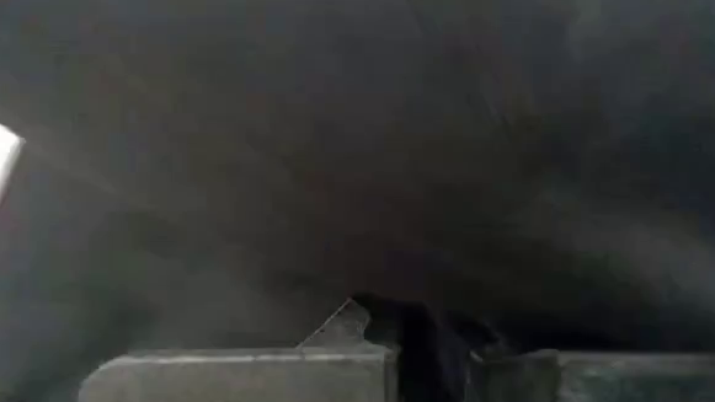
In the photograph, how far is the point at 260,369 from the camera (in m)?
0.035

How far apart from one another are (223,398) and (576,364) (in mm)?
32

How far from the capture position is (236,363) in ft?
0.115

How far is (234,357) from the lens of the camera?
0.115ft

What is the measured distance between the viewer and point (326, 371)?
3.5 centimetres

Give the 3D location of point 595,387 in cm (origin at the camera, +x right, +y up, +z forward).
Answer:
(2.1, -1.7, 3.5)

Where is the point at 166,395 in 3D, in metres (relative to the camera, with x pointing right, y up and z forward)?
(-0.017, -0.018, 0.036)

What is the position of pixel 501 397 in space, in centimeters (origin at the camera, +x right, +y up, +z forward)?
(1.7, -2.3, 4.7)

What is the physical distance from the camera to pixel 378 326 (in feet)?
0.212

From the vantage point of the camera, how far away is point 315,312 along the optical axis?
10.0 centimetres

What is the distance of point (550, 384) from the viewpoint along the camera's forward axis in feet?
0.119

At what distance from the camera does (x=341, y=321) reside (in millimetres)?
67

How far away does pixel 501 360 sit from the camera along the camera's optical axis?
4.8 centimetres
